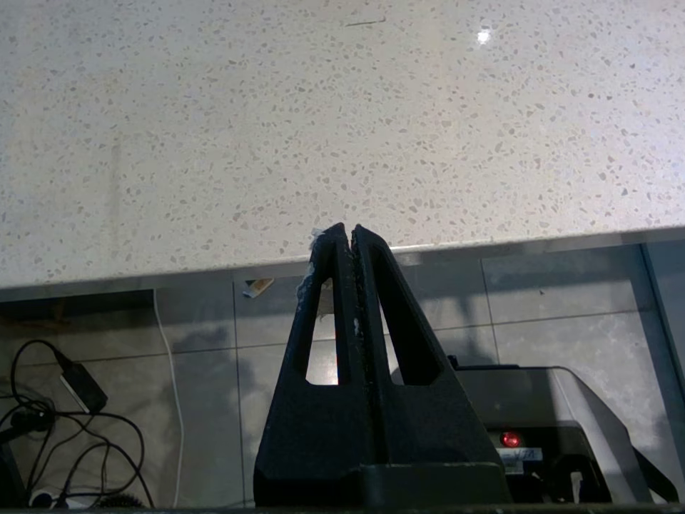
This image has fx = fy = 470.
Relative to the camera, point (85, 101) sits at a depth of 0.287 meters.
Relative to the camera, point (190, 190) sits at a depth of 0.277 meters.
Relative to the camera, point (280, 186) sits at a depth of 0.281 meters.
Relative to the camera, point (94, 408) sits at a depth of 1.016 meters.
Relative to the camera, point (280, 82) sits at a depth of 0.298 meters.
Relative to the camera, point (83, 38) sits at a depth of 0.296 meters.
